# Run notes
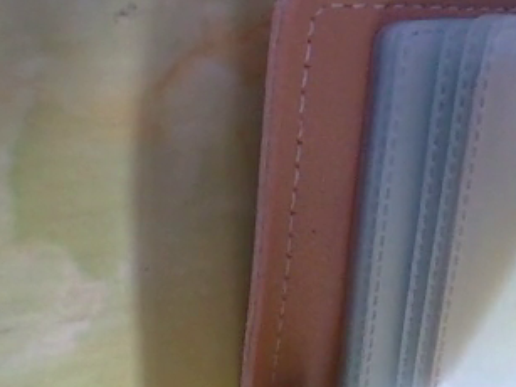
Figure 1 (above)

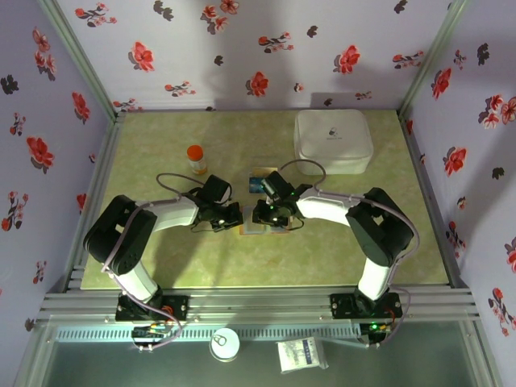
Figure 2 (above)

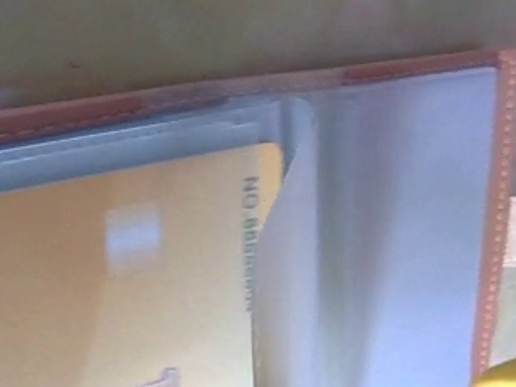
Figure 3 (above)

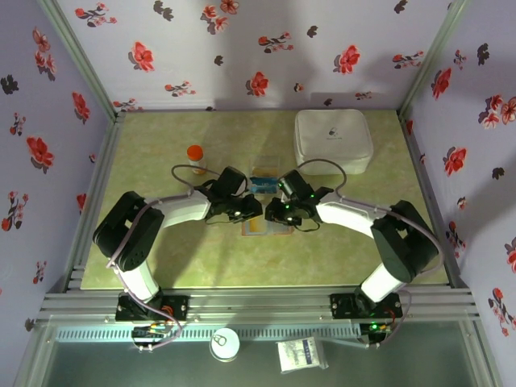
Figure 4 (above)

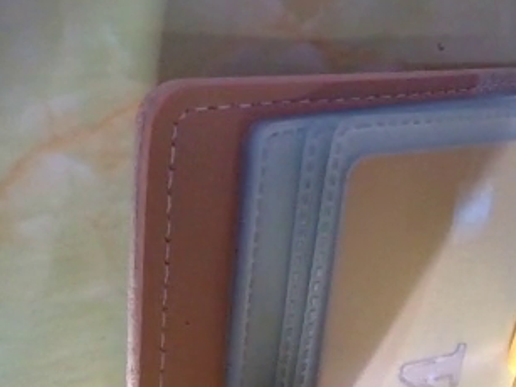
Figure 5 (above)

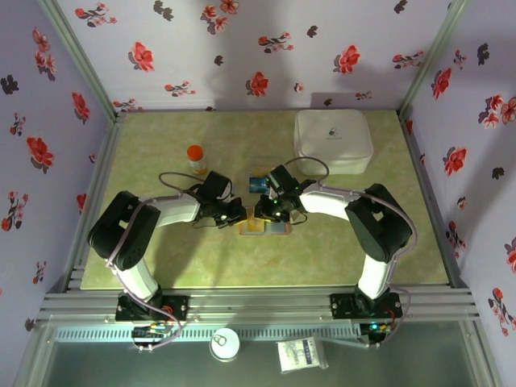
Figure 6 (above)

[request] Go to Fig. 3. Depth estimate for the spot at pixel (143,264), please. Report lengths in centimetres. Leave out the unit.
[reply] 10.3
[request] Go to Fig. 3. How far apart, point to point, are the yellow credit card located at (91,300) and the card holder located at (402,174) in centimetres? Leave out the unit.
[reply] 6.8
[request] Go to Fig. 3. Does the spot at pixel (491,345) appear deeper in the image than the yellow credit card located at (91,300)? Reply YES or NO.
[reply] YES.
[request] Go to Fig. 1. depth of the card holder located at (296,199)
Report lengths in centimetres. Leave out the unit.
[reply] 7.9
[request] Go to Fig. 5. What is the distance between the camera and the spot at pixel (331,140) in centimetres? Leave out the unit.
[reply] 8.1
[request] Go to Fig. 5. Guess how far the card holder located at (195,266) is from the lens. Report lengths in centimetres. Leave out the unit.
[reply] 8.0
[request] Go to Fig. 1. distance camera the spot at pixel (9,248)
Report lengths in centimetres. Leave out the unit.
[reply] 7.0
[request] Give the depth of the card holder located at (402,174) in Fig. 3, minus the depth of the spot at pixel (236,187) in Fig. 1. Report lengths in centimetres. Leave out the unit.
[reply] 5.4
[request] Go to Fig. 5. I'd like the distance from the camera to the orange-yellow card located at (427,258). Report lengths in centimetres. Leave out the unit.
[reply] 9.8
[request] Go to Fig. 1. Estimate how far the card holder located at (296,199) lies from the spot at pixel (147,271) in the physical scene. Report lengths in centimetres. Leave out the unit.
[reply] 2.0
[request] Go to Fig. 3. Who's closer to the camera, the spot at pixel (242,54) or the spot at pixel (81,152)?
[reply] spot at pixel (81,152)
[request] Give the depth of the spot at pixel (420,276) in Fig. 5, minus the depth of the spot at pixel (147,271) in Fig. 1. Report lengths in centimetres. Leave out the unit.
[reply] 2.1
